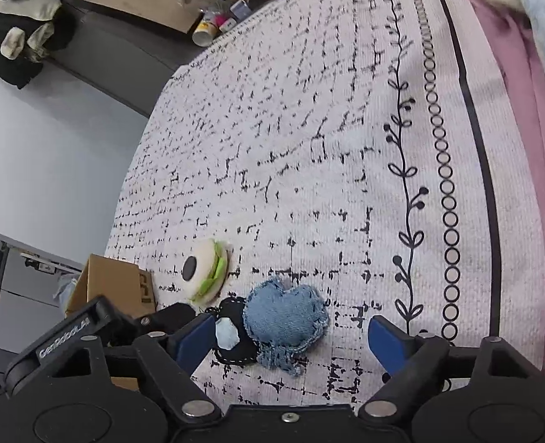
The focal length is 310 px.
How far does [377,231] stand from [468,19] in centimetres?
22.9

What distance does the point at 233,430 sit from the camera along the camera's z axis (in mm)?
49

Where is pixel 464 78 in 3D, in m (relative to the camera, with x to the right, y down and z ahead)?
(0.146, -0.114, 0.189)

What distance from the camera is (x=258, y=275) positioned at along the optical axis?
25.1 cm

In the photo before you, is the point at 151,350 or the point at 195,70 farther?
the point at 195,70

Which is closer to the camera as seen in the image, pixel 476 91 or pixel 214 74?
pixel 476 91

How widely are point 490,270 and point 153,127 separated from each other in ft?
2.25

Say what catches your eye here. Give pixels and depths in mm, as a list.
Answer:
- frayed denim heart cushion [286, 318]: 203 mm

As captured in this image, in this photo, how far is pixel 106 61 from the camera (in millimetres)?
1251

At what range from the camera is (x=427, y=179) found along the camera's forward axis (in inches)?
7.26

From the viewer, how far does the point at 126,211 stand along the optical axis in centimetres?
57.1

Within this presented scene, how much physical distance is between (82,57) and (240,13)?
109.7cm

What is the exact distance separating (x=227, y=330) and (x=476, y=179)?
0.688ft

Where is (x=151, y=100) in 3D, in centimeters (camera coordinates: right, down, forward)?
(-67.6, -67.8, 155.0)

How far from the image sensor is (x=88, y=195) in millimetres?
1388

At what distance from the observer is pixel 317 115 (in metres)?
0.26

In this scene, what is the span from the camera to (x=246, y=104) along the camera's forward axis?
0.38 metres

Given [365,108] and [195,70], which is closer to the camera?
[365,108]
